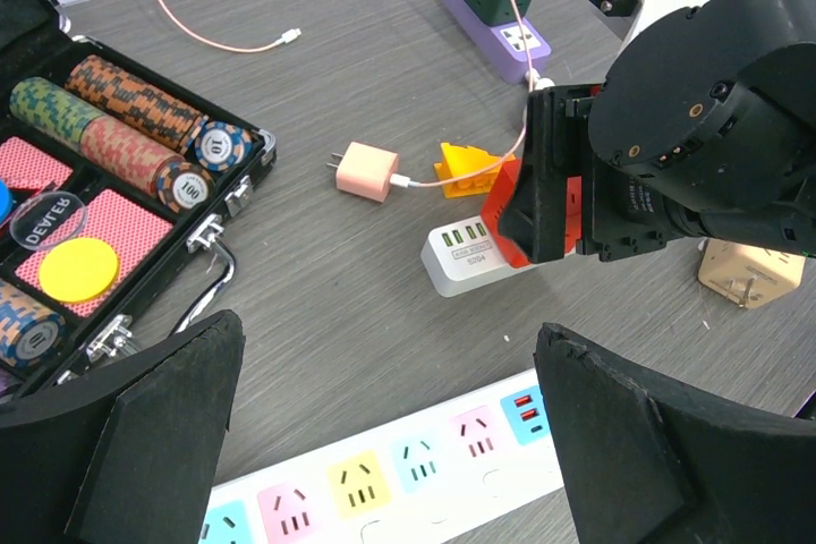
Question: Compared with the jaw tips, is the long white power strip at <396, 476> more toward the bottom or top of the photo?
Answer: The long white power strip at <396, 476> is nearer the bottom of the photo than the jaw tips.

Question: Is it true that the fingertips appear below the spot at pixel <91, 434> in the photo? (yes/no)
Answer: No.

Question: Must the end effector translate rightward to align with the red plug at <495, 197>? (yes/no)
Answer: Yes

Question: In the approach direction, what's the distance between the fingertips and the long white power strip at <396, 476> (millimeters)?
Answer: 18 mm along the approach axis.

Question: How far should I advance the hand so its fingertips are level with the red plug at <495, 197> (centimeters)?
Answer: Something like 20.0 cm.

